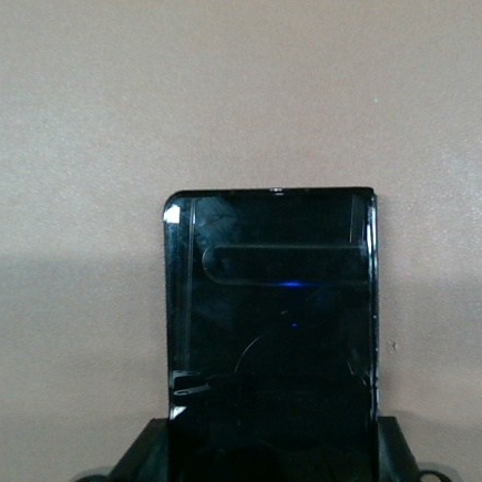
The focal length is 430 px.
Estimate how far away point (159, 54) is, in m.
0.149
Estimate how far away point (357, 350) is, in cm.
13.9
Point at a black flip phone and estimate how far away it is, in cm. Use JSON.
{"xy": [272, 268], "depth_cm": 13.8}
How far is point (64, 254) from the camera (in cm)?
15.2
